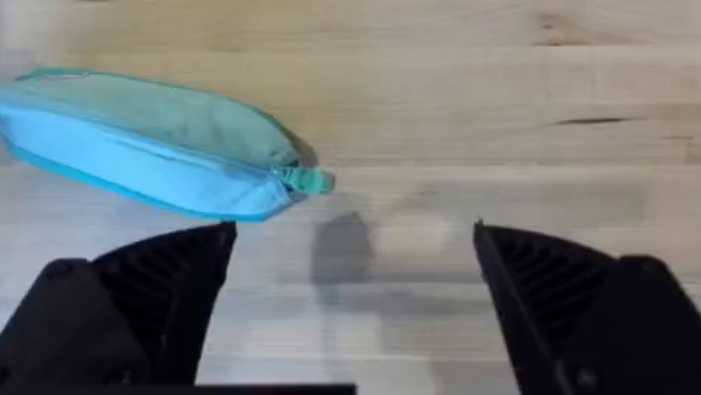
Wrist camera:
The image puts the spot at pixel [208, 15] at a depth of 42.3 cm.
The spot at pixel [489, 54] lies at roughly 40.9 cm from the camera.
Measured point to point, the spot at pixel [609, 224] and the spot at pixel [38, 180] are 44.3 cm apart.
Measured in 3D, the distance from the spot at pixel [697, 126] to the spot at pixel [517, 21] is 15.4 cm.
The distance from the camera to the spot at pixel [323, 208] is 41.1 cm.
